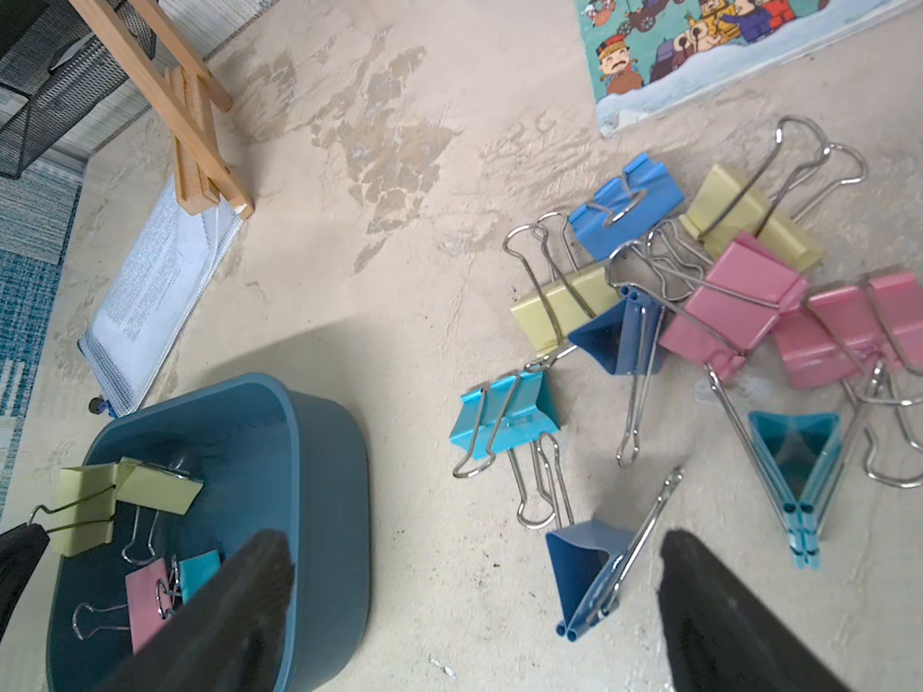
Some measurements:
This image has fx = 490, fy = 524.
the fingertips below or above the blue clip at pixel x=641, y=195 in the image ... below
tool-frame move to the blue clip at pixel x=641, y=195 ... right by 6.9 cm / up by 2.9 cm / forward by 13.6 cm
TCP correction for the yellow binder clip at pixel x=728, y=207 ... right by 10.9 cm / up by 2.2 cm
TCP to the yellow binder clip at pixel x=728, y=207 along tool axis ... 14.1 cm
